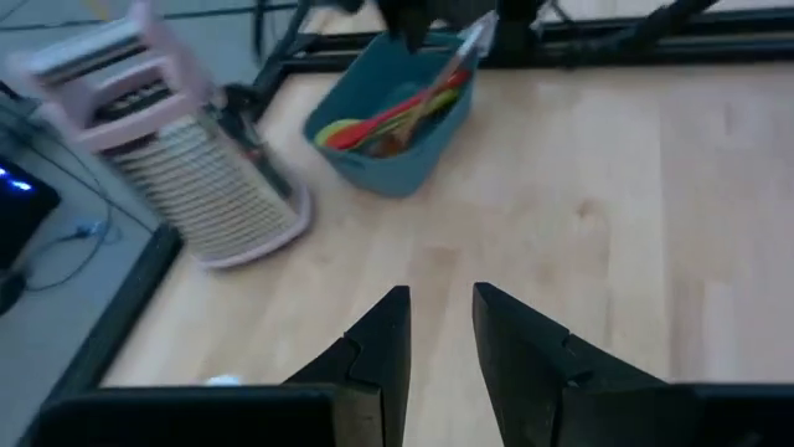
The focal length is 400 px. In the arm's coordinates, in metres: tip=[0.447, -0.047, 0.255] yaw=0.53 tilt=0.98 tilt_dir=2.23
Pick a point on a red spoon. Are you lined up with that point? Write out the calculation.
Red spoon: at (349, 135)
Spot straight below the gripper: (475, 438)
Gap right in the picture ~ -0.109 m
Gap up in the picture ~ 0.306 m
Picture right, in the arm's axes = (cos(yaw), sin(yaw)) = (cos(0.53), sin(0.53)) = (0.863, 0.506)
Picture up, in the arm's axes = (-sin(yaw), cos(yaw)) = (-0.506, 0.863)
Move = gap right * picture right + gap up * picture up = -0.109 * (0.863, 0.506) + 0.306 * (-0.506, 0.863) = (-0.249, 0.209) m
New position = tip + move = (0.447, -0.047) + (-0.249, 0.209) = (0.198, 0.162) m
Distance to move = sqrt((-0.249)**2 + 0.209**2) = 0.325 m
Lined up (within 0.02 m)? 0.325 >= 0.02, so no
